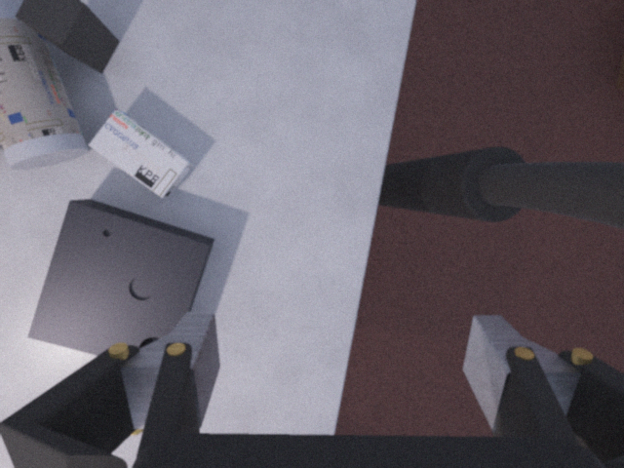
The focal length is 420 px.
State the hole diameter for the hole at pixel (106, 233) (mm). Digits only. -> 7
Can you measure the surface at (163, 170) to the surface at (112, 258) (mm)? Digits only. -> 102
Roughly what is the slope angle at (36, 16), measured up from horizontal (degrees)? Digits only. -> 0
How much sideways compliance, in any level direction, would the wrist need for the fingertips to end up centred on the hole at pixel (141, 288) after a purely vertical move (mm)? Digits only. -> 150
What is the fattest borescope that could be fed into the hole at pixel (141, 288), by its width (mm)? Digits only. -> 25
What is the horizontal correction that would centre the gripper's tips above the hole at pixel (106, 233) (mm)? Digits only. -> 171
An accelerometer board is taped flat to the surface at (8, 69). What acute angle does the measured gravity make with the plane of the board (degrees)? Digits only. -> 76
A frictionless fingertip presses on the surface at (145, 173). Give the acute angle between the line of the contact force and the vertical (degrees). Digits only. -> 0
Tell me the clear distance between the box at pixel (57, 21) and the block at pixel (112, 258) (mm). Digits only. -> 132
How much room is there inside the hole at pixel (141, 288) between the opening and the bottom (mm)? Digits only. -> 4
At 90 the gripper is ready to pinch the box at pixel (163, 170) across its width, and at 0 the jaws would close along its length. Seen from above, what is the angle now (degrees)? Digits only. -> 37
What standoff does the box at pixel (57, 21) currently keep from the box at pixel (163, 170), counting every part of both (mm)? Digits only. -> 46
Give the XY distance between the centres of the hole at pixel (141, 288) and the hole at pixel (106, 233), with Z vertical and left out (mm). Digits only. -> 64
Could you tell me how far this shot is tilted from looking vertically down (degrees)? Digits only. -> 10
